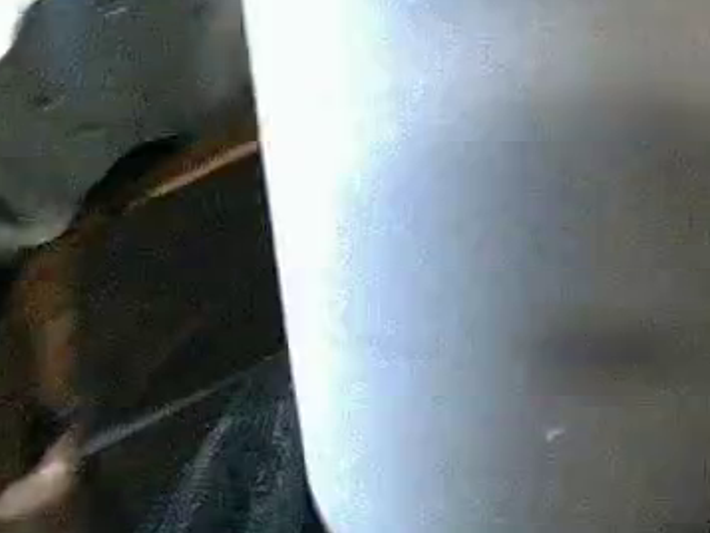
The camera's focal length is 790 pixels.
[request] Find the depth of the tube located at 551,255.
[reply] Looks like 1.9 in.
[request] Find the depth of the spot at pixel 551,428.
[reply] Looks like 2.2 in.
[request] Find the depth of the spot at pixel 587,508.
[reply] Looks like 2.3 in.
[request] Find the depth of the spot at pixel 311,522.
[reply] Looks like 2.9 in.
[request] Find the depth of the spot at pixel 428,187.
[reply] Looks like 2.0 in.
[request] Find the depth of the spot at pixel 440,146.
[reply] Looks like 1.9 in.
